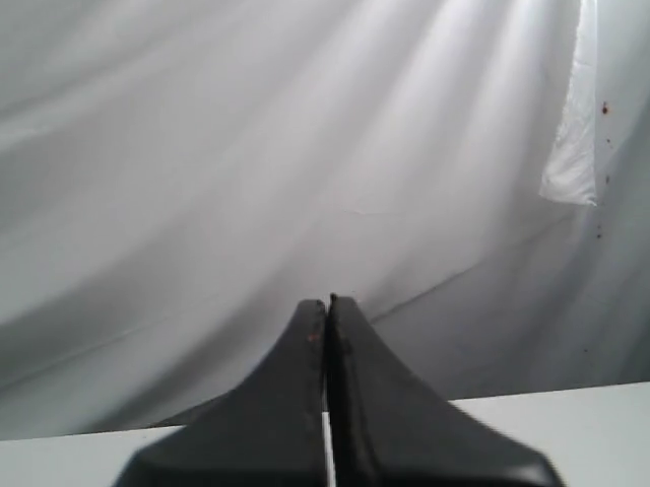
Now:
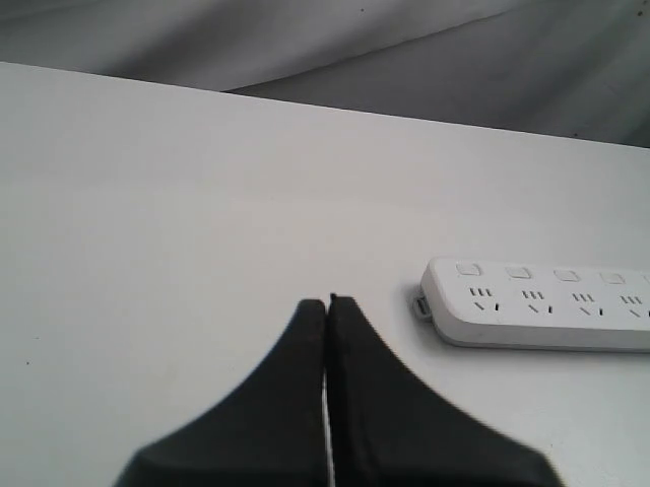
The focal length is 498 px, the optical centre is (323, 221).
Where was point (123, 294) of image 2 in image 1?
out of view
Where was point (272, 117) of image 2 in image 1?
hidden
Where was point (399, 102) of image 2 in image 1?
[406, 358]
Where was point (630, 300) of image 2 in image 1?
out of view
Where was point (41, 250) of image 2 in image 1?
out of view
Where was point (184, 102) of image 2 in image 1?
hidden
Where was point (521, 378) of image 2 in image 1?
out of view
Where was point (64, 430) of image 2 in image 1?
out of view
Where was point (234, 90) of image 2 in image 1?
hidden
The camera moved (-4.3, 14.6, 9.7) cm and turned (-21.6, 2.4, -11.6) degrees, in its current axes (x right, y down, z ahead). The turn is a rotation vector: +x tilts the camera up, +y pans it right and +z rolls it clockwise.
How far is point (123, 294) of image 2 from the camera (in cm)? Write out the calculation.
In image 1: out of view, so can't triangulate
Depth ≈ 34.6 cm
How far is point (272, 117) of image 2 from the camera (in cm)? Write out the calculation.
In image 1: hidden, so can't triangulate
Depth ≈ 61.5 cm
